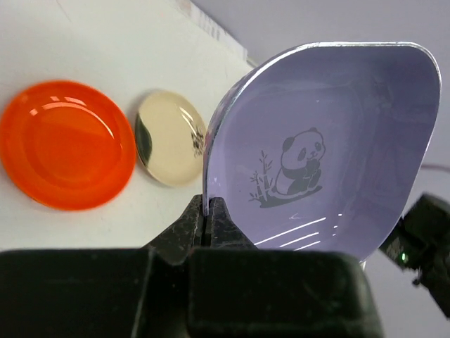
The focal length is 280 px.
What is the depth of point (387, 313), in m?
0.767
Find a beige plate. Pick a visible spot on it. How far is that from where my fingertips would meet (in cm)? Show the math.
Where the fingertips would meet: pixel (209, 202), depth ~ 14.9 cm
Beige plate: pixel (169, 128), depth ~ 44.1 cm
Ahead = object depth - fingertip depth = 44.1 - 14.9 = 29.2 cm
Right of the fingertips ~ -7.4 cm
Down from the fingertips ~ -8.5 cm
Distance = sqrt(ahead**2 + right**2 + down**2) = sqrt(29.2**2 + (-7.4)**2 + (-8.5)**2) = 31.3 cm
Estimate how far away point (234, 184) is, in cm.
16.2
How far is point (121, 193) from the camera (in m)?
0.369
